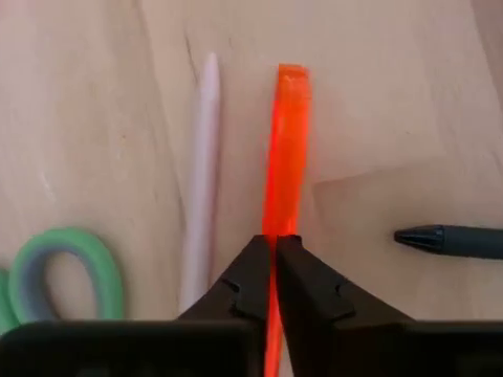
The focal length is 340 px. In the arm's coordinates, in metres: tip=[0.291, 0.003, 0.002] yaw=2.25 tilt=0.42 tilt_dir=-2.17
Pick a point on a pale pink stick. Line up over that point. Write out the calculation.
Pale pink stick: pixel (200, 179)
Where the gripper would land: (276, 244)
Offset right in the picture ≈ -0.027 m
Offset up in the picture ≈ 0.023 m
Picture right, in the arm's axes = (cos(yaw), sin(yaw)) = (cos(2.25), sin(2.25)) = (-0.628, 0.778)
Picture up, in the arm's axes = (-sin(yaw), cos(yaw)) = (-0.778, -0.628)
Move = offset right × picture right + offset up × picture up = -0.027 × (-0.628, 0.778) + 0.023 × (-0.778, -0.628) = (-0.001, -0.035) m
New position = tip + move = (0.291, 0.003) + (-0.001, -0.035) = (0.290, -0.032) m
Distance to move = √((-0.001)² + (-0.035)²) = 0.035 m
Lined up to begin with (within 0.02 m)? 0.035 ≥ 0.02, so no
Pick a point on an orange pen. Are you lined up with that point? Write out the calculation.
Orange pen: pixel (284, 147)
Where the gripper would land: (276, 244)
Offset right in the picture ≈ 0.003 m
Offset up in the picture ≈ 0.034 m
Picture right, in the arm's axes = (cos(yaw), sin(yaw)) = (cos(2.25), sin(2.25)) = (-0.628, 0.778)
Picture up, in the arm's axes = (-sin(yaw), cos(yaw)) = (-0.778, -0.628)
Move = offset right × picture right + offset up × picture up = 0.003 × (-0.628, 0.778) + 0.034 × (-0.778, -0.628) = (-0.028, -0.019) m
New position = tip + move = (0.291, 0.003) + (-0.028, -0.019) = (0.263, -0.016) m
Distance to move = √((-0.028)² + (-0.019)²) = 0.034 m
Lined up (within 0.02 m)? 0.034 ≥ 0.02, so no
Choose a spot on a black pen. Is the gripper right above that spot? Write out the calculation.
Black pen: pixel (491, 244)
Where the gripper would land: (276, 244)
Offset right in the picture ≈ 0.070 m
Offset up in the picture ≈ 0.002 m
Picture right, in the arm's axes = (cos(yaw), sin(yaw)) = (cos(2.25), sin(2.25)) = (-0.628, 0.778)
Picture up, in the arm's axes = (-sin(yaw), cos(yaw)) = (-0.778, -0.628)
Move = offset right × picture right + offset up × picture up = 0.070 × (-0.628, 0.778) + 0.002 × (-0.778, -0.628) = (-0.046, 0.053) m
New position = tip + move = (0.291, 0.003) + (-0.046, 0.053) = (0.245, 0.056) m
Distance to move = √((-0.046)² + 0.053²) = 0.070 m
Lined up (within 0.02 m)? 0.070 ≥ 0.02, so no
